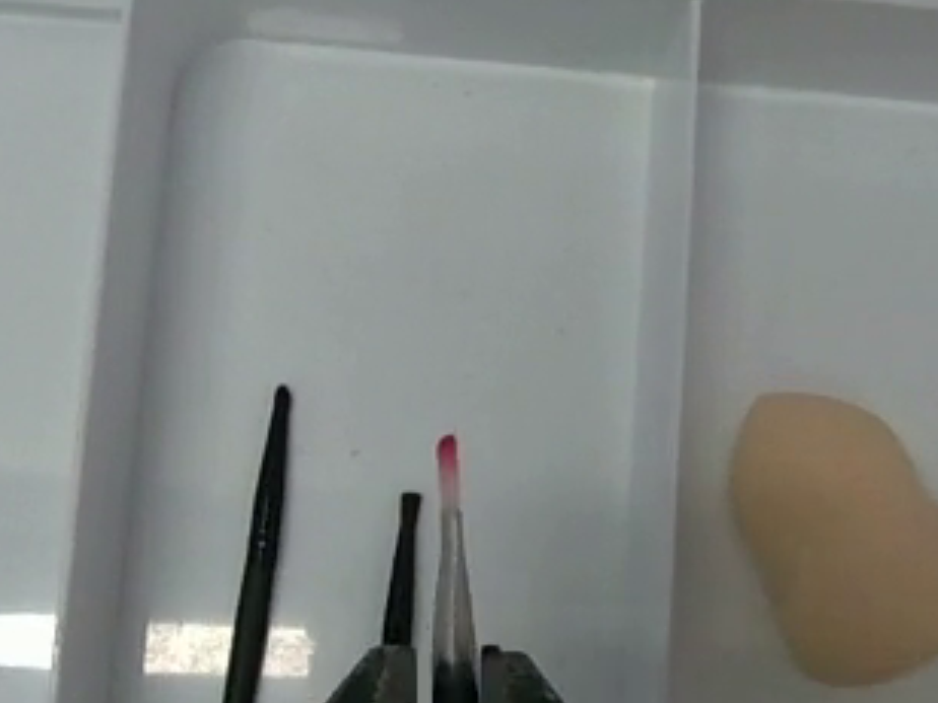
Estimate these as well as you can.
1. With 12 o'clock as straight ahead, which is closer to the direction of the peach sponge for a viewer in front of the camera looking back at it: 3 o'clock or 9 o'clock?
9 o'clock
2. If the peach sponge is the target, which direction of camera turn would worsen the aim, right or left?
Left
